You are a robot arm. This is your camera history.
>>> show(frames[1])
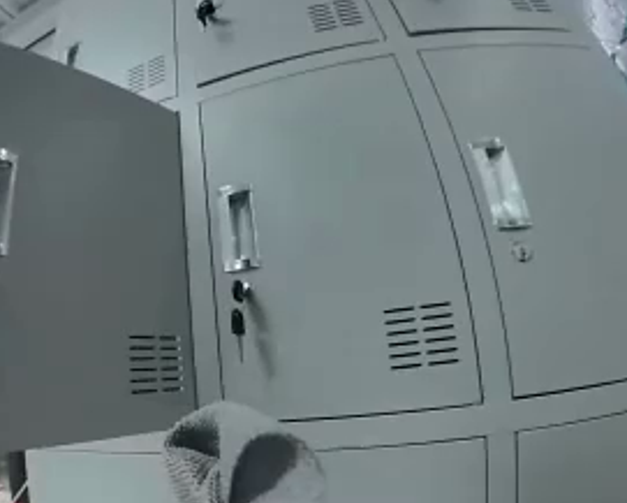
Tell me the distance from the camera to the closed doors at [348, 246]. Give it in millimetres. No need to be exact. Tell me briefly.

About 379 millimeters.

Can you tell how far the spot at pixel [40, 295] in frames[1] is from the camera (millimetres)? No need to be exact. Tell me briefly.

239 millimeters.

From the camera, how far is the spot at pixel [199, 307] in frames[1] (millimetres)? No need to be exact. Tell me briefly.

Around 372 millimeters.

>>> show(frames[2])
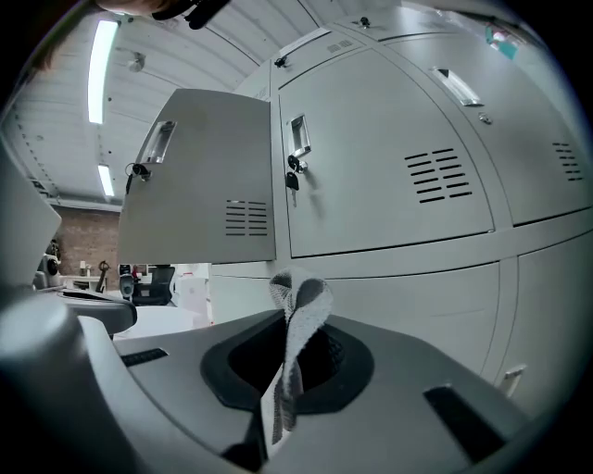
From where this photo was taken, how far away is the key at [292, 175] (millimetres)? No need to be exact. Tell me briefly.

Somewhere near 182 millimeters.

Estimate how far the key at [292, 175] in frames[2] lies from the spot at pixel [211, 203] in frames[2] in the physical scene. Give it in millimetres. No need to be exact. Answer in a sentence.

It's about 130 millimeters.

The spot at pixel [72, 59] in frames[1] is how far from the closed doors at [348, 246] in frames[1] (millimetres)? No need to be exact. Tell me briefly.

Around 642 millimeters.

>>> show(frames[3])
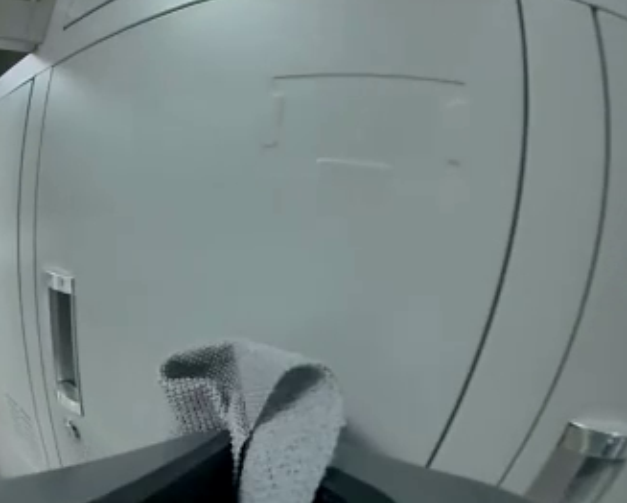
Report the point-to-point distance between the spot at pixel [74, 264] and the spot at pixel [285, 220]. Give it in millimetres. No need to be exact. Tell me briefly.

Straight line: 136 millimeters.

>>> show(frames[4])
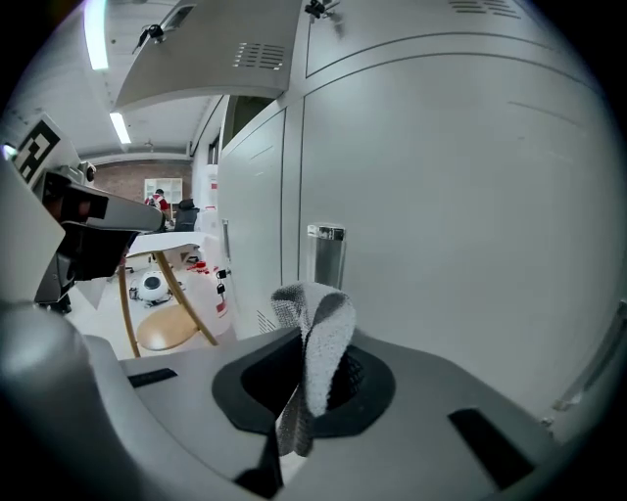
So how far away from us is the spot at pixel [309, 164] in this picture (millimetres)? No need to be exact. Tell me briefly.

132 millimeters or so.

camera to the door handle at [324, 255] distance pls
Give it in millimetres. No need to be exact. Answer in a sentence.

That's 139 millimeters.

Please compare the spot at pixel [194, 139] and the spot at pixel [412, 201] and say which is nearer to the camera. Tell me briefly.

Looks like the spot at pixel [412, 201].

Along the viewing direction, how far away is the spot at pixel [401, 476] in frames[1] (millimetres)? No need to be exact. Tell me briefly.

Approximately 295 millimeters.

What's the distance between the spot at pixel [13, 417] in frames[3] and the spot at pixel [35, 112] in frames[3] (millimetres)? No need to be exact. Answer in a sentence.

I'd say 328 millimeters.

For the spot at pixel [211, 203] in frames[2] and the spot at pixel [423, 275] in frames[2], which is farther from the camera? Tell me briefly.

the spot at pixel [211, 203] in frames[2]

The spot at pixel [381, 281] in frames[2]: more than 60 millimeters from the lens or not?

yes

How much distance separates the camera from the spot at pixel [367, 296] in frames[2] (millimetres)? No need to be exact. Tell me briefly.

144 millimeters or so.

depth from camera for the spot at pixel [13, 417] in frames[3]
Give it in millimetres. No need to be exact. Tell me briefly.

Somewhere near 187 millimeters.

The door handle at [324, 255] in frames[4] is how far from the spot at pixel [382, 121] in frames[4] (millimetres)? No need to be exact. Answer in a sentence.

That's roughly 122 millimeters.

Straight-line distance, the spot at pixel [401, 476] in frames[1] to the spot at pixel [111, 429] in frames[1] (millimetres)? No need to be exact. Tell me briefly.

About 279 millimeters, straight-line.

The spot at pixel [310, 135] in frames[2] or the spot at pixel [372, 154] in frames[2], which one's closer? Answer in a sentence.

Pretty sure it's the spot at pixel [372, 154] in frames[2].

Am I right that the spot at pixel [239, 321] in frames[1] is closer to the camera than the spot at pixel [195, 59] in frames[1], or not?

yes

